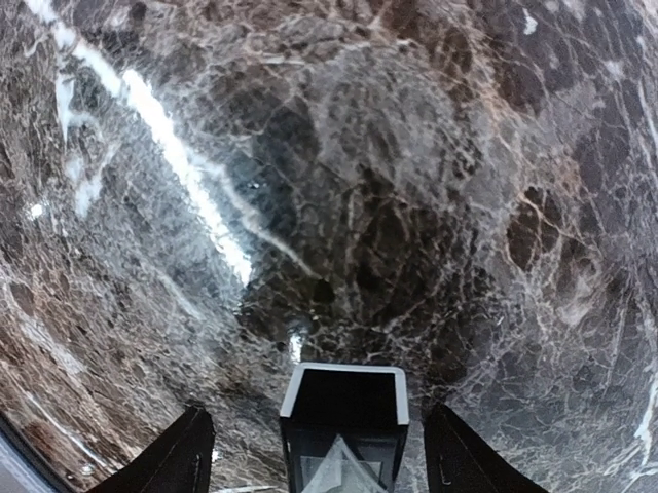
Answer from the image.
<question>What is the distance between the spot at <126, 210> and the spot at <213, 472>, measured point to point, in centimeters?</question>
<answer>Roughly 10.9 centimeters.</answer>
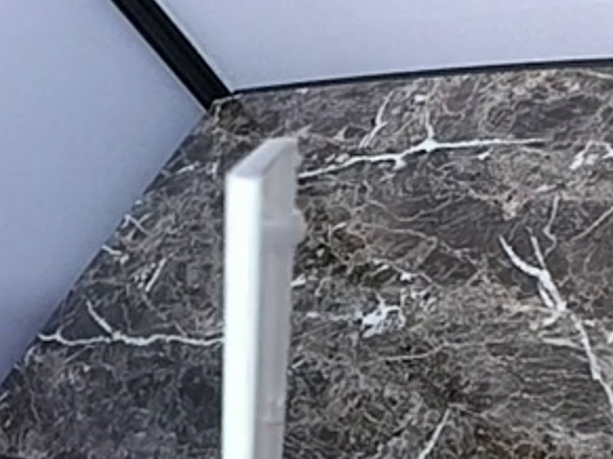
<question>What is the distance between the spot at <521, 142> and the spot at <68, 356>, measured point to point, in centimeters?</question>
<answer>Roughly 44.5 centimeters.</answer>
